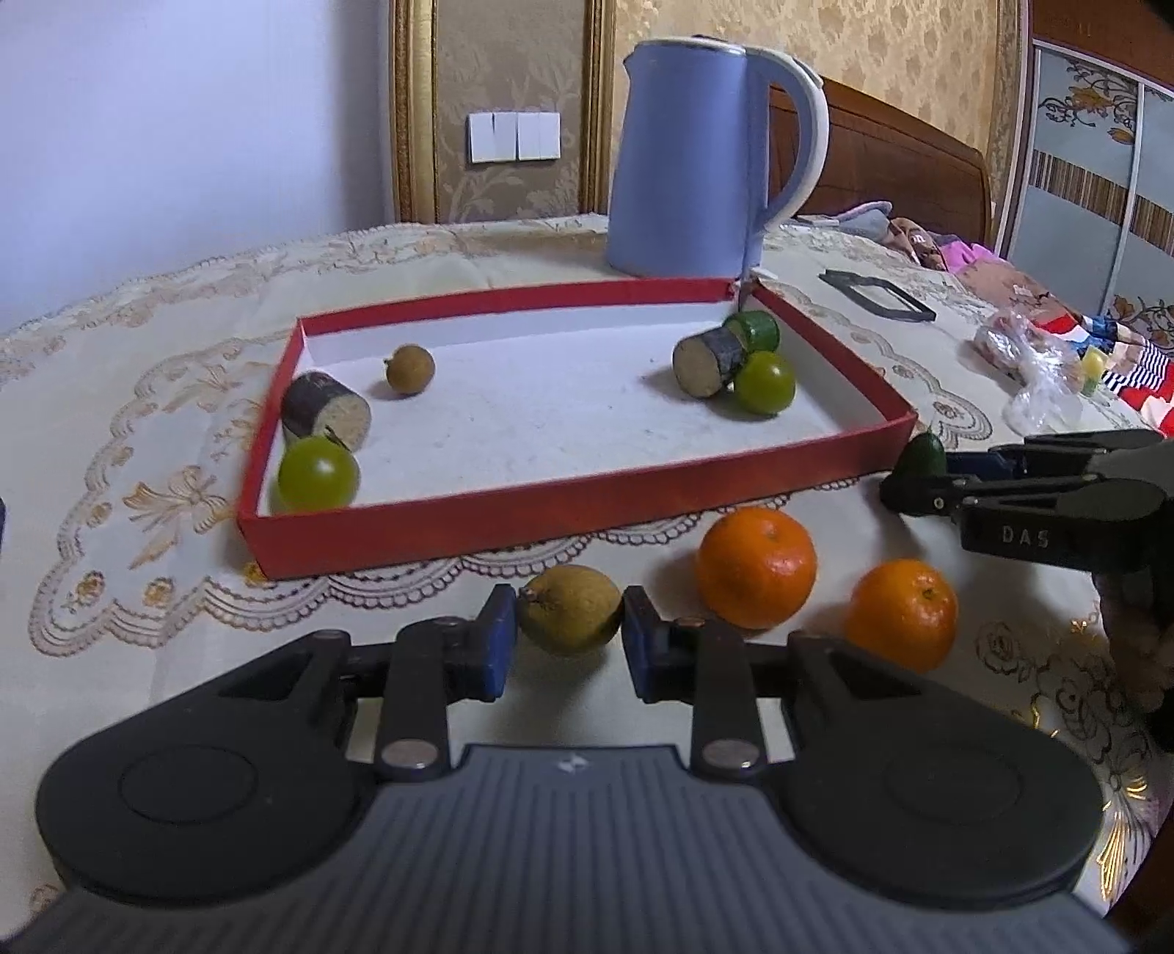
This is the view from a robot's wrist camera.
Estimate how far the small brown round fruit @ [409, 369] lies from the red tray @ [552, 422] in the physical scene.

roughly 0.081 m

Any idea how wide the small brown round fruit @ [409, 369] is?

Approximately 0.027 m.

